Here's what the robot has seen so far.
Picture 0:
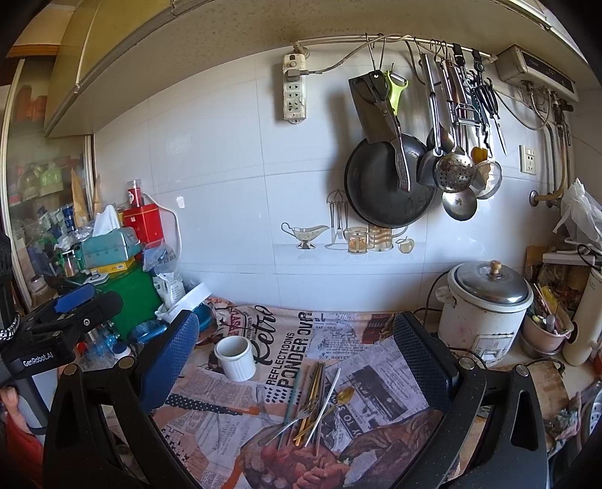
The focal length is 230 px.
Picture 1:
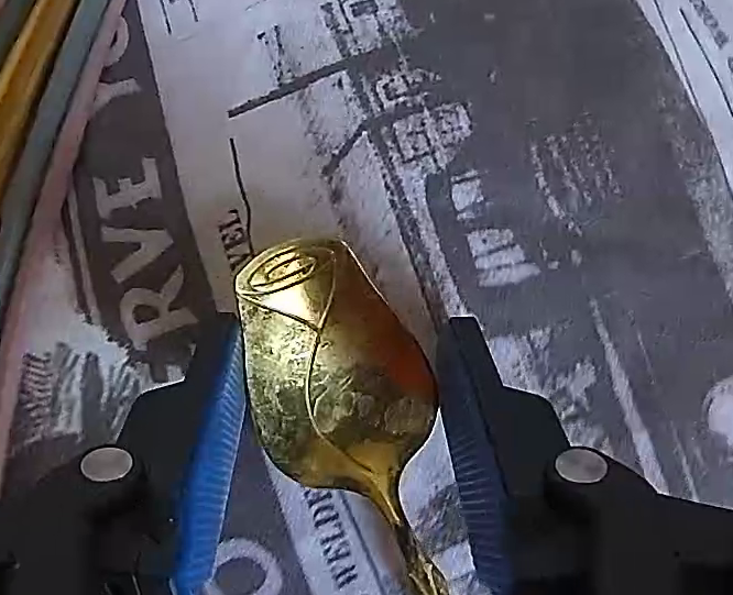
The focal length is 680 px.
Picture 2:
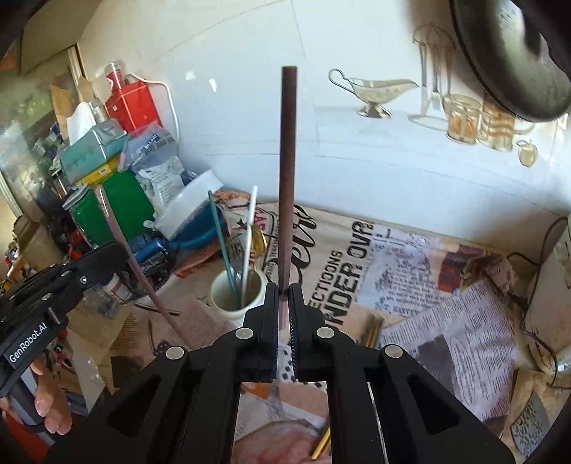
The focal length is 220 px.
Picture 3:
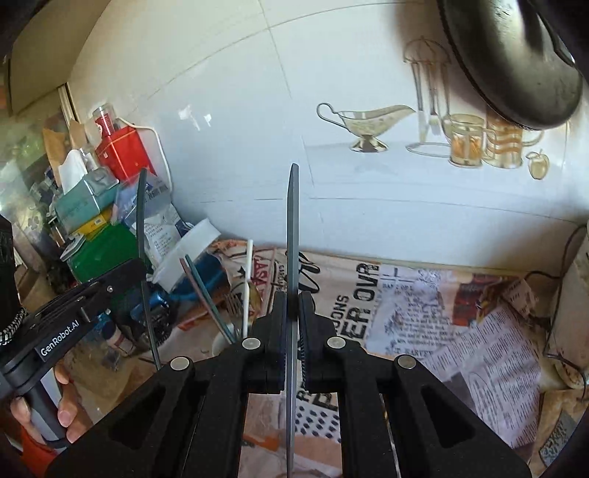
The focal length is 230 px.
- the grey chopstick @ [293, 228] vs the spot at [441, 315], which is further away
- The spot at [441, 315] is more distant.
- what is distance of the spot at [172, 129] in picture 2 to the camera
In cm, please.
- It's roughly 47.3 cm from the lens.
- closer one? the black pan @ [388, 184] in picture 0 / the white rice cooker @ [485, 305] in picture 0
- It's the white rice cooker.
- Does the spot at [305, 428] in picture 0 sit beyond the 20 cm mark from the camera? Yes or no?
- Yes.
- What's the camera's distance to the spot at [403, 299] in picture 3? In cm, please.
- Its depth is about 36.7 cm.
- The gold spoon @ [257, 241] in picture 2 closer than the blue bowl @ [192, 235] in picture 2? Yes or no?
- Yes.
